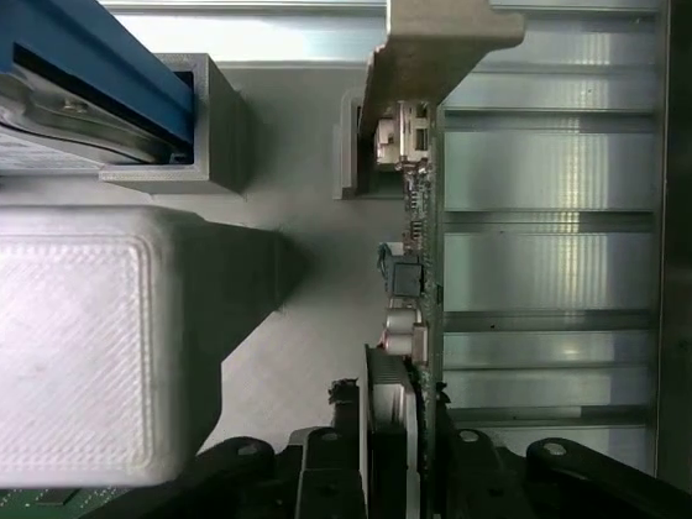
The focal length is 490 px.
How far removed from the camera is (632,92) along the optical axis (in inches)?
7.27

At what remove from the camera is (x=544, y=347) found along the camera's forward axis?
0.19m

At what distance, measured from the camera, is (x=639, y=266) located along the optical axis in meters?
0.19

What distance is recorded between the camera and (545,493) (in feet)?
0.32

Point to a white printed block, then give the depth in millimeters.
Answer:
[79, 340], 47 millimeters

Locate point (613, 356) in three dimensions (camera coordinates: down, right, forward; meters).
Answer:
(0.039, 0.107, 0.191)

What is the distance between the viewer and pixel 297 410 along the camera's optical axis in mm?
190

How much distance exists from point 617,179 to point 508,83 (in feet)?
0.19

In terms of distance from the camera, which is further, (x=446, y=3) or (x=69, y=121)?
(x=69, y=121)

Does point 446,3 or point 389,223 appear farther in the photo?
point 389,223

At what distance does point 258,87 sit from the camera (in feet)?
0.61

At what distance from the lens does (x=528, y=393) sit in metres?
0.19

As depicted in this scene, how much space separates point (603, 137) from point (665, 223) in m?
0.04

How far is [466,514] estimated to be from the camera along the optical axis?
0.262ft

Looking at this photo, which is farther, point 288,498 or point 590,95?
point 590,95

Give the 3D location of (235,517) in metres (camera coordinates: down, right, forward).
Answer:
(0.051, -0.022, 0.096)

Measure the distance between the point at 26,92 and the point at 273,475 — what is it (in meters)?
0.08

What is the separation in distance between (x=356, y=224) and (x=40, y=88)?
11.9 cm
